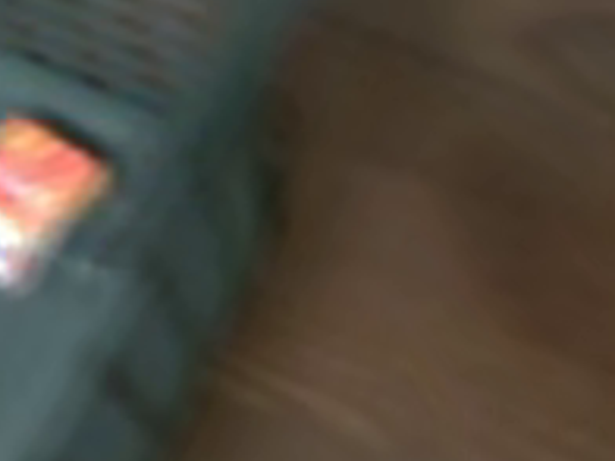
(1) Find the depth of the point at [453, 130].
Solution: about 57.3 cm
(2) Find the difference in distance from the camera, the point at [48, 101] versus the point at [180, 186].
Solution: about 26.8 cm
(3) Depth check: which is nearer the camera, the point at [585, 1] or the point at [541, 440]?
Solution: the point at [541, 440]
